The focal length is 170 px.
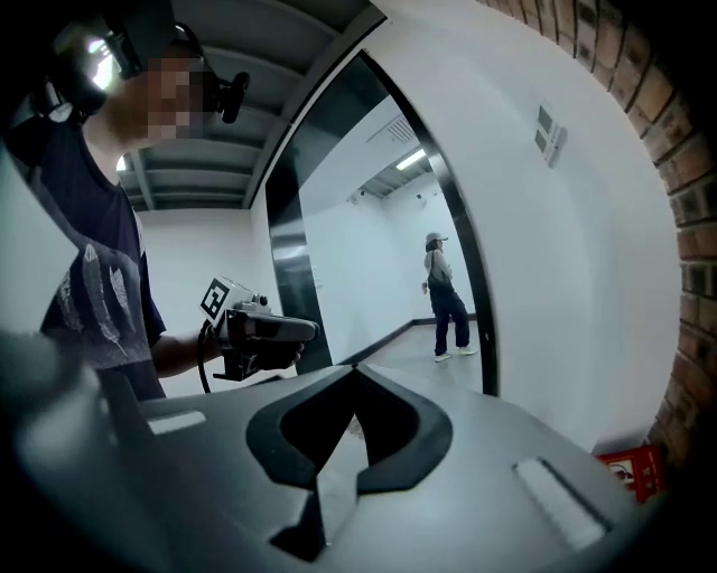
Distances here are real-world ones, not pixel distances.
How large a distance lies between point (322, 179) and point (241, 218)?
4.564 ft

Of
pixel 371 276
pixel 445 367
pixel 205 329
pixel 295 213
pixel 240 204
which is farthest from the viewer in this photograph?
pixel 371 276

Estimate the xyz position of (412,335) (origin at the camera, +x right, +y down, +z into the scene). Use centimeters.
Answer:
(113.8, 110.1, 324.0)

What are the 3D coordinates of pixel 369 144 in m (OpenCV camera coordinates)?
(0.152, -1.630, 1.707)

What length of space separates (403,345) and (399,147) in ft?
10.07

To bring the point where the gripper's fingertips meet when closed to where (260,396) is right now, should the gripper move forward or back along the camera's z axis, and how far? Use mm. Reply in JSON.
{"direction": "back", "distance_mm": 45}

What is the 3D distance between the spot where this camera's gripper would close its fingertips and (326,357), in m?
1.98

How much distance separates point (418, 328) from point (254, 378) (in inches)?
127.72

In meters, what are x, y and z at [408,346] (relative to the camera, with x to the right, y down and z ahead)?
(0.880, 1.116, 2.703)

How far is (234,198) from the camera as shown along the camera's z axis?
2.17m

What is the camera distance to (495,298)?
0.43m

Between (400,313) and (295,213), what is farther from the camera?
(400,313)

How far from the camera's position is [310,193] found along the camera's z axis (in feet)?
7.63

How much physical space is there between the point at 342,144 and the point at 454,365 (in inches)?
112.30

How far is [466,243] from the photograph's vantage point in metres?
0.47

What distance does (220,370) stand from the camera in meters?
1.58

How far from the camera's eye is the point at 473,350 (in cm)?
185.6

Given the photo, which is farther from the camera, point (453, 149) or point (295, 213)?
point (295, 213)

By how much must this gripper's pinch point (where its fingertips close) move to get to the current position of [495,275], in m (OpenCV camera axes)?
(0.429, -0.068, 0.323)

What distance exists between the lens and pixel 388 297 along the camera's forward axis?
11.329ft

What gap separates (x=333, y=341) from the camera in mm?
2341

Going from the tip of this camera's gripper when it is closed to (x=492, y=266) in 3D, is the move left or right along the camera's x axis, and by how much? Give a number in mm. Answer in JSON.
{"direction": "right", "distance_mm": 420}

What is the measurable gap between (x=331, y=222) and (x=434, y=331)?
2824mm

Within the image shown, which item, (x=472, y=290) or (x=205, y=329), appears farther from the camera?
(x=472, y=290)

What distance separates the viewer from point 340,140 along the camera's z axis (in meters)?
1.41

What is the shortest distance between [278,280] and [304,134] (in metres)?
1.46

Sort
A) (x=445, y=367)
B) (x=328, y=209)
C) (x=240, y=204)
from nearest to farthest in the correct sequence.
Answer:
(x=445, y=367) → (x=240, y=204) → (x=328, y=209)
